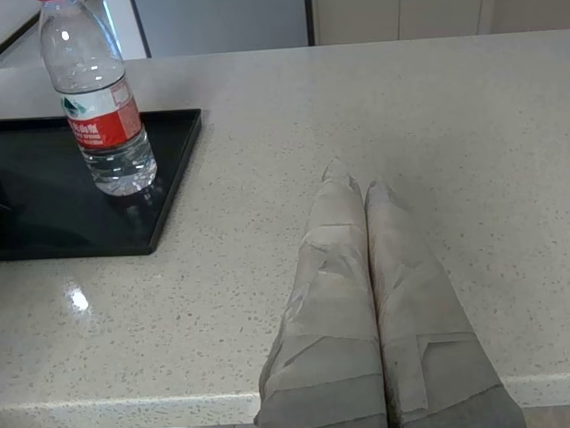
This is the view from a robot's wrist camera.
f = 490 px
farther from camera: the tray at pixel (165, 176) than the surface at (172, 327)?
yes

